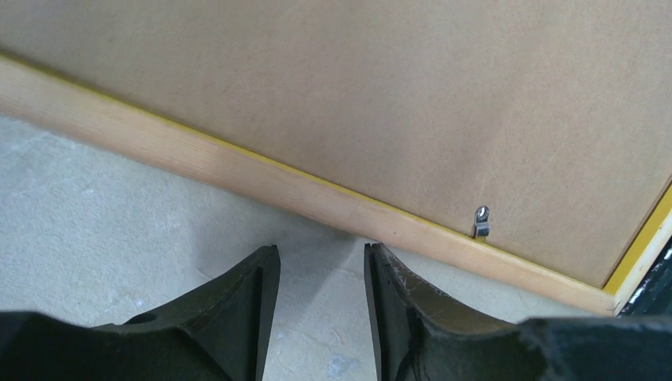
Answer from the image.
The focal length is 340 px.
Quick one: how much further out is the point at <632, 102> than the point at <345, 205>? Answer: About 2.6 centimetres.
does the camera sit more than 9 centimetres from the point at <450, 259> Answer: yes
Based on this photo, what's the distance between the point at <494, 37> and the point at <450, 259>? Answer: Roughly 10.3 centimetres in a straight line.
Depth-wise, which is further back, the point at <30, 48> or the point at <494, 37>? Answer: My answer is the point at <494, 37>.
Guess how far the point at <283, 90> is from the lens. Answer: It's about 12.5 centimetres away.
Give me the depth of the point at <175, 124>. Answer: Depth: 11.9 centimetres.
